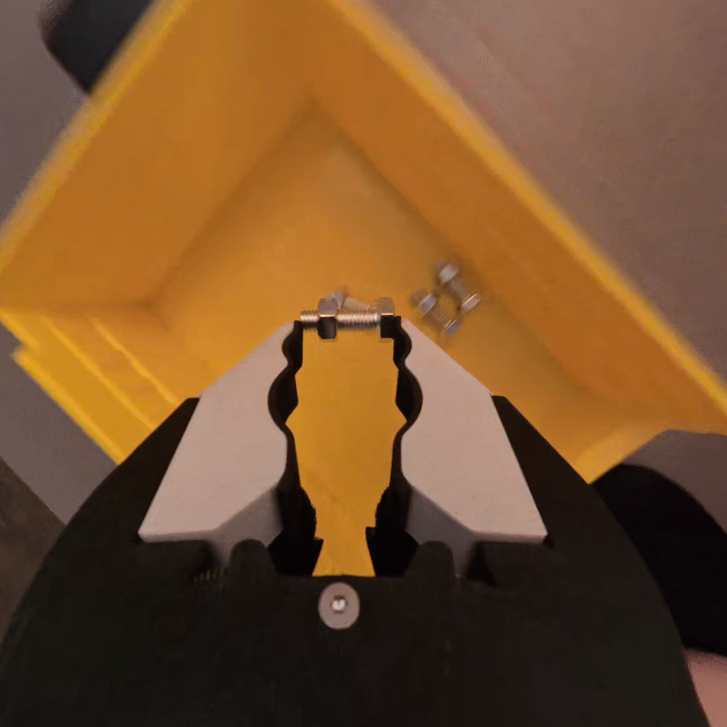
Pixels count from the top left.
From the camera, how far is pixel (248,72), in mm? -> About 177 millimetres.
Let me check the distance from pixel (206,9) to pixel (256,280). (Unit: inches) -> Just about 5.5 inches.
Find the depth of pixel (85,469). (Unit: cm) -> Depth: 29.3 centimetres.
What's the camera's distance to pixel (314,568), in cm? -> Somewhere near 22.2 centimetres.
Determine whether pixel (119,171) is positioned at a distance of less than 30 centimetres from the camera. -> yes
